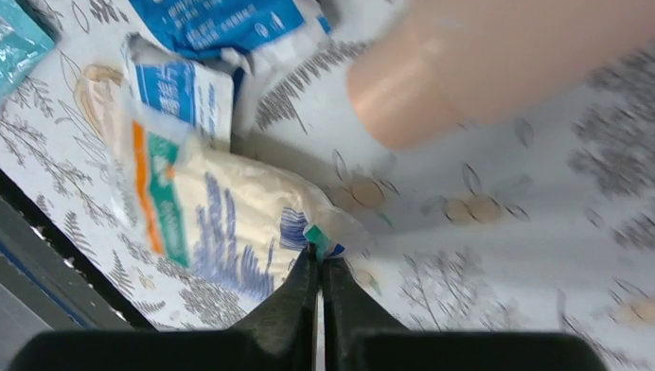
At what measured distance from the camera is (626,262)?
117mm

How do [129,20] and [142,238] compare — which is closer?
[129,20]

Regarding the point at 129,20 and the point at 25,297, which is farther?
the point at 25,297

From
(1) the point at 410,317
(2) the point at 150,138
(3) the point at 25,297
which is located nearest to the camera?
(2) the point at 150,138

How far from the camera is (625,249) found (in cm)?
11.4

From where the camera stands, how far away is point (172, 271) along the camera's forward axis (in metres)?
0.21

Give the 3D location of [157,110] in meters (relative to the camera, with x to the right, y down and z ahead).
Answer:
(-0.055, -0.024, 0.133)

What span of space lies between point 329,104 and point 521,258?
77 millimetres

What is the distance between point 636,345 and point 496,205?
7.2cm

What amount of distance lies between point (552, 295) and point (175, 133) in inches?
5.34

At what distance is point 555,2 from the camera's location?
64 millimetres

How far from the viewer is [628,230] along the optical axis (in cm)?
11.1

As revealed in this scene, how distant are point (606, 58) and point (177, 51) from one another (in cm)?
9.7

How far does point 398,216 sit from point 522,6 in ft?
0.27

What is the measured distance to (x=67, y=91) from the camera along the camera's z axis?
15.9cm

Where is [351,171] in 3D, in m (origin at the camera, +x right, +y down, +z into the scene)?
(0.008, -0.004, 0.133)

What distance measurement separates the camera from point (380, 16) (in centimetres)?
10.1

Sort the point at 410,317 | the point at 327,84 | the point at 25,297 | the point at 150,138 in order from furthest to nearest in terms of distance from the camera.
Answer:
1. the point at 25,297
2. the point at 410,317
3. the point at 150,138
4. the point at 327,84

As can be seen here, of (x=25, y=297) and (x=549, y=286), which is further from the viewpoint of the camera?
(x=25, y=297)

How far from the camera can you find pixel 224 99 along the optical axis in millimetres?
119

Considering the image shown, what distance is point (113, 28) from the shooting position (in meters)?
0.13

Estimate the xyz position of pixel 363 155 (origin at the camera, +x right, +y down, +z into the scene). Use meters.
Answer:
(0.011, -0.009, 0.127)

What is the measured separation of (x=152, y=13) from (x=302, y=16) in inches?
1.56
